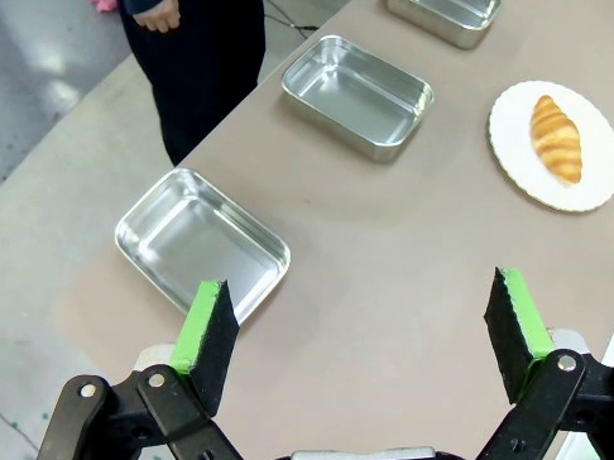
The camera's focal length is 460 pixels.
- which is smaller irl, the white plate at pixel (511, 118) or the bread
- the bread
- With the tray at pixel (187, 235) as reference, answer right or left: where is the white plate at pixel (511, 118) in the image?
- right
- What is the camera-frame offset (left/right, up/down, forward/back) of the bread at pixel (555, 134) relative to the white plate at pixel (511, 118)?
- right by 2.1 inches, down by 1.0 inches, back by 1.5 inches
- Please say whether the tray at pixel (187, 235) is too wide for gripper fingers that open to 2.1 inches.
- yep
